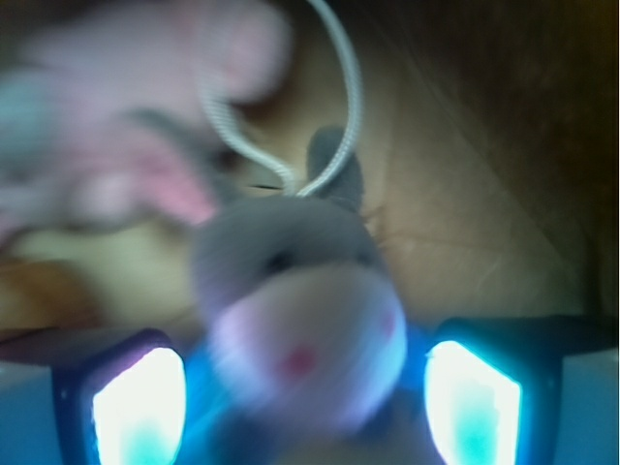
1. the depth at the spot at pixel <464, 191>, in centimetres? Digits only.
8.3
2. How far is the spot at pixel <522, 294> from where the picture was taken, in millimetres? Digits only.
83
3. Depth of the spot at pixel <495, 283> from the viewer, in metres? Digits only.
0.083
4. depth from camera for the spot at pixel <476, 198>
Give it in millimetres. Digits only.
84
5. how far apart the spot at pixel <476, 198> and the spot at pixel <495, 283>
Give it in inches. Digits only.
0.9
